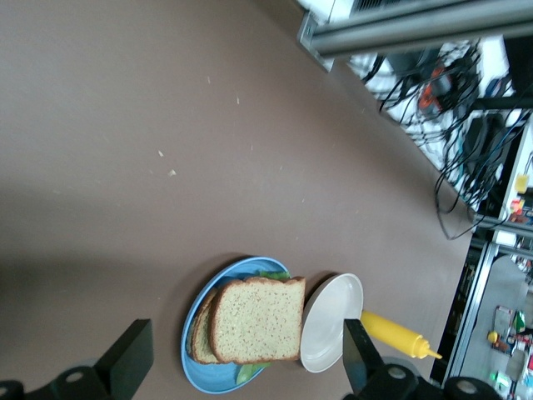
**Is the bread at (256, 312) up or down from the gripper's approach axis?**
down

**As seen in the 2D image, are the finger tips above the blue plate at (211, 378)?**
yes

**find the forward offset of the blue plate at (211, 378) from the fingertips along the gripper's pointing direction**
266 mm

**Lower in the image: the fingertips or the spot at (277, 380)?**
the spot at (277, 380)

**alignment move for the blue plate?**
70 mm left, then 206 mm down

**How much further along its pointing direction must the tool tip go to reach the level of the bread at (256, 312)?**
267 mm

